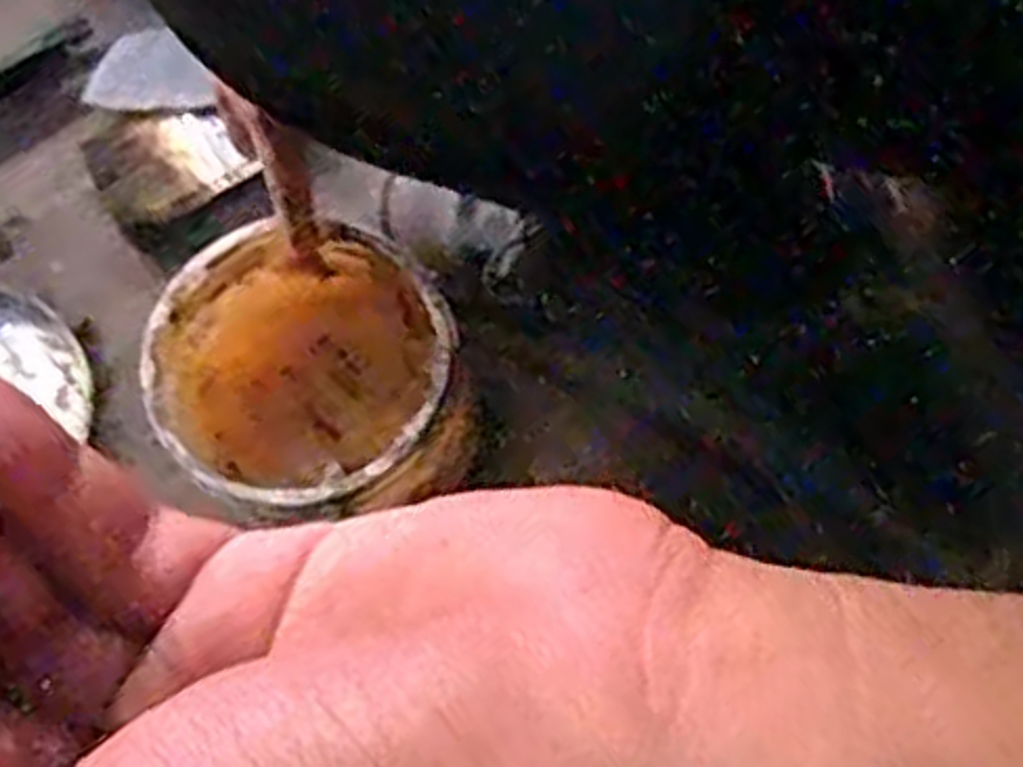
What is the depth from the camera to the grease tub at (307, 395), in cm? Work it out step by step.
Opposite edges: (142, 398), (475, 398)
Physical size across the line of sight ~ 18.0 cm
Size in the image = 475 - 142 = 333 px
Focal length ~ 1270 px
Distance from the camera = focal length * physical size / size in the image = 1270 * 18.0 / 333 = 68.6 cm
